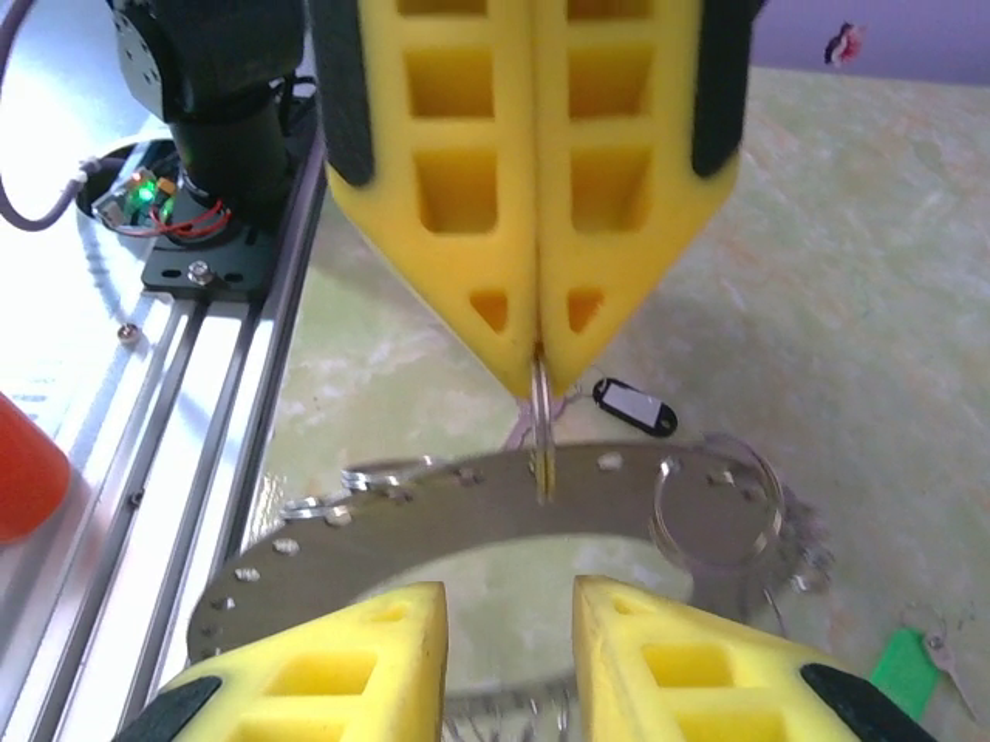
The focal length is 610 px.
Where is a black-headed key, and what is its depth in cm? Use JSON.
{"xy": [634, 405], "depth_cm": 32.5}
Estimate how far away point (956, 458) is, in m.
0.33
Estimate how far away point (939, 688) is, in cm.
26.0
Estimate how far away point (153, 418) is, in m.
0.30
